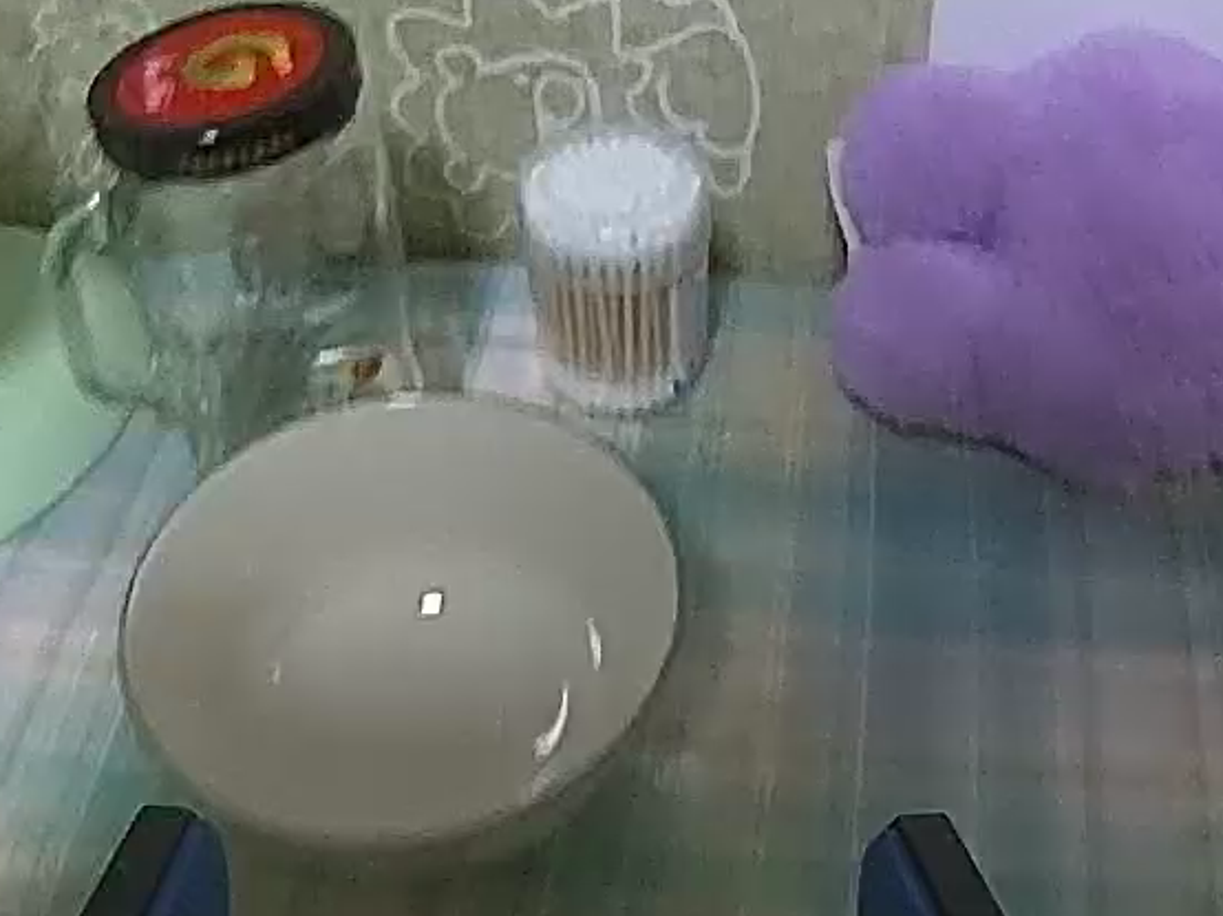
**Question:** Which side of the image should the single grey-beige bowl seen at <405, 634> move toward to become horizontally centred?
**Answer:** Right.

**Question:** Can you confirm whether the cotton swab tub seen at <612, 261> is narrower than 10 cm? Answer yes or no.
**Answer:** Yes.

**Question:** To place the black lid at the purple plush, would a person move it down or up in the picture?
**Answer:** Down.

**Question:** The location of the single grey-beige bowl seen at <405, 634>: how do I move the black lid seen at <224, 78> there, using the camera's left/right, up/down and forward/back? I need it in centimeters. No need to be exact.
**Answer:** Right: 5 cm; down: 14 cm; forward: 2 cm.

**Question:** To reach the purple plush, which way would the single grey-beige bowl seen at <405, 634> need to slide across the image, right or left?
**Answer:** Right.

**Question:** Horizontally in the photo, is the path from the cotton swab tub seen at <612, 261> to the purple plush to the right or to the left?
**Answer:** Right.

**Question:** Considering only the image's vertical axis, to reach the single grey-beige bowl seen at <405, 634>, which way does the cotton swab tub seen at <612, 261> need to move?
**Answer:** Down.

